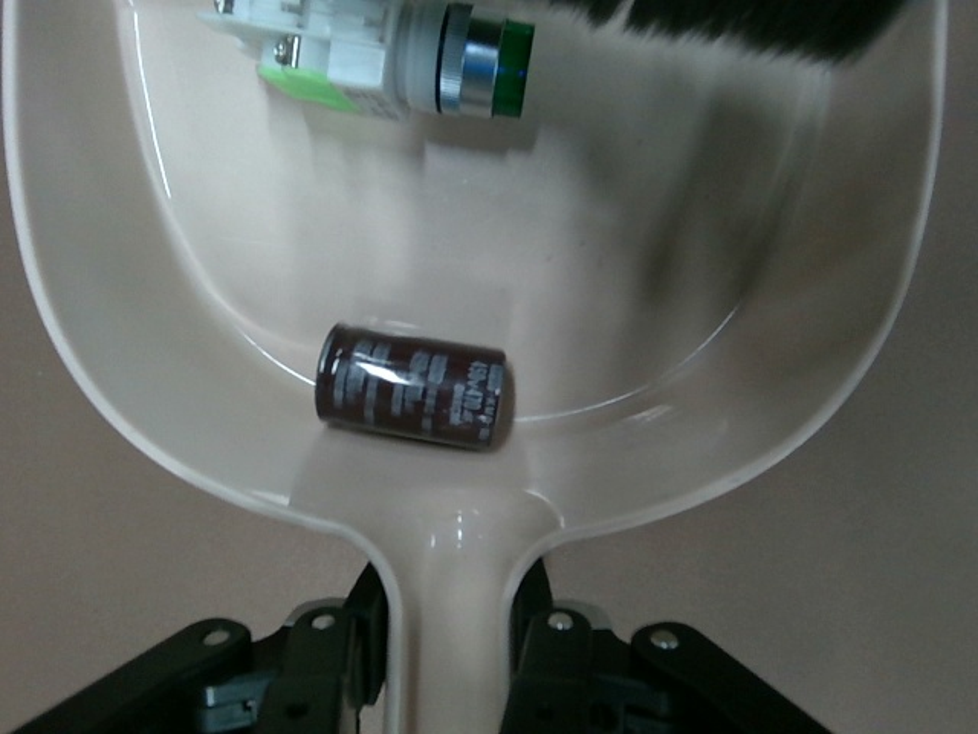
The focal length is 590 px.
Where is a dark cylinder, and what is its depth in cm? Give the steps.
Location: (413, 386)
Edges: (316, 372), (501, 403)
Span in pixels = sqrt((501 - 316)^2 + (403 - 372)^2) = 188 px
Physical span: about 5.5 cm
Depth = focal length * physical span / span in pixels = 590 * 5.5 / 188 = 17.3 cm
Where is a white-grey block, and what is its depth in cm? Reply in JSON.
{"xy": [375, 55], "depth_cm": 15.6}
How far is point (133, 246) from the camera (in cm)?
18.1
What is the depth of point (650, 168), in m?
0.191
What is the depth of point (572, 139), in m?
0.191
